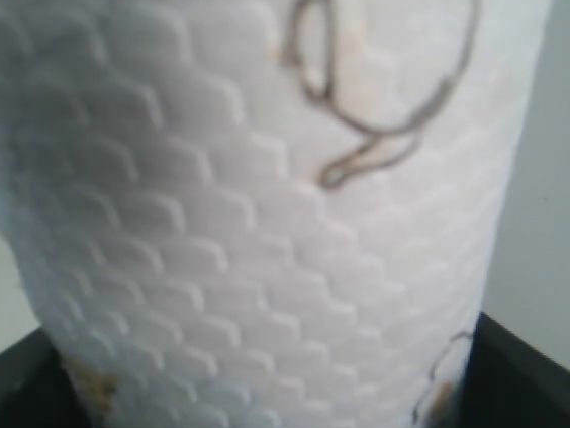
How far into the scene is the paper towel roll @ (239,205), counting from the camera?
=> 5.2 centimetres
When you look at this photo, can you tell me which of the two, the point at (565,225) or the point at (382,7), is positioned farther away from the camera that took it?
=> the point at (565,225)
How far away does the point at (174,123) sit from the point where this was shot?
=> 4.8 centimetres
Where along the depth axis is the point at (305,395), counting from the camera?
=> 6.6 centimetres
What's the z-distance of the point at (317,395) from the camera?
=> 6.7 centimetres
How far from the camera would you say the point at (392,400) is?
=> 7.2 centimetres
